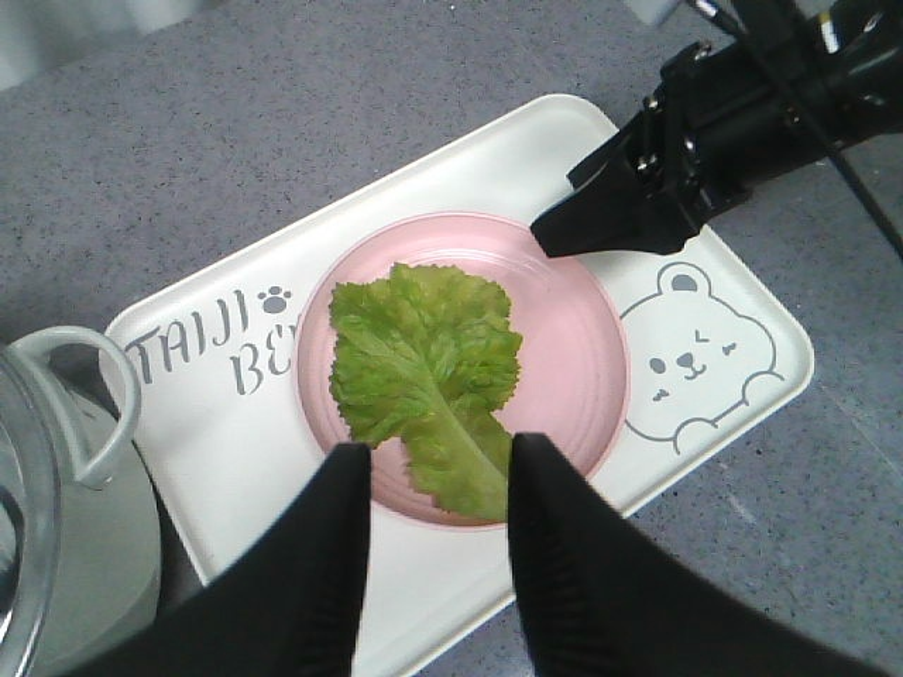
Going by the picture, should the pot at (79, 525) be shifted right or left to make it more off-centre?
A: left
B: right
A
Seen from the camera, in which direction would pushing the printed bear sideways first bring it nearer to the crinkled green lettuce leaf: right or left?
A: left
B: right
A
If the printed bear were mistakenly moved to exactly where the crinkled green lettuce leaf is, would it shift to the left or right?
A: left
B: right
A
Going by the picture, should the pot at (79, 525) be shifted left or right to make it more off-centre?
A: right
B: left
B
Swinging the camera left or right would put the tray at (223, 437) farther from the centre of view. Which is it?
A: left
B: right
B
